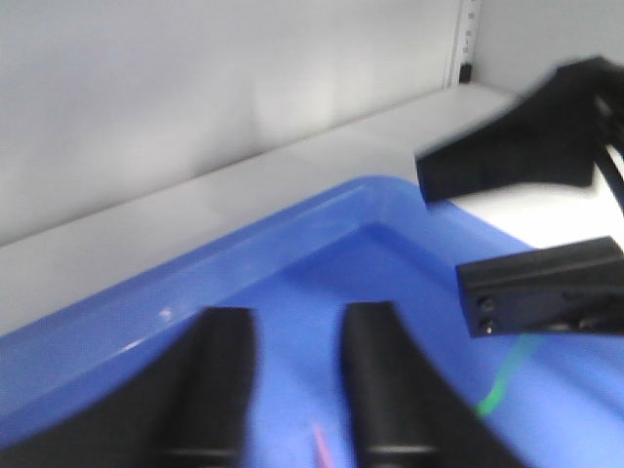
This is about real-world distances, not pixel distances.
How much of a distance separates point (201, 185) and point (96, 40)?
0.461ft

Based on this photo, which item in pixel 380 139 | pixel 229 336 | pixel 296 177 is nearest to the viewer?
pixel 229 336

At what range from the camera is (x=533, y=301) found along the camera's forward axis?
180 mm

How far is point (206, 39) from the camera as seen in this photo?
39.4 cm

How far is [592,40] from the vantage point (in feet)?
1.550

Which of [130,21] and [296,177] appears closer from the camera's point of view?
[130,21]

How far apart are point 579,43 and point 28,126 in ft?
1.658

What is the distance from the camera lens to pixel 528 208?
0.384 m

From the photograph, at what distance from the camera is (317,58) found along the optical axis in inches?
18.39

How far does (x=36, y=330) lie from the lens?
253 mm

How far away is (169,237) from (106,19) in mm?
163

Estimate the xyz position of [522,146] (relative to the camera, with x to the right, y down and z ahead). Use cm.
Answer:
(8.3, -2.5, 18.0)

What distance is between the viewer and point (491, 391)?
248 millimetres

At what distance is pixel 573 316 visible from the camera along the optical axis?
0.181m

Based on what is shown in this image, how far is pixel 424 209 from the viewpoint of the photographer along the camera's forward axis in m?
0.332

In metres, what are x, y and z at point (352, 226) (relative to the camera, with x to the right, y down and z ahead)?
(0.038, 0.010, 0.356)

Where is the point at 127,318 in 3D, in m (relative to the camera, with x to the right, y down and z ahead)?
(-0.099, 0.060, 0.274)

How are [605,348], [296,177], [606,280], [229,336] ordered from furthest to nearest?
[296,177], [605,348], [606,280], [229,336]

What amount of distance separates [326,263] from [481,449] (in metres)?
0.267

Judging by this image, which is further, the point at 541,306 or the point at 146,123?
the point at 146,123

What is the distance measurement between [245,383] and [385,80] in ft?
1.632

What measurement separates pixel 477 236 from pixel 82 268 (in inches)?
10.64
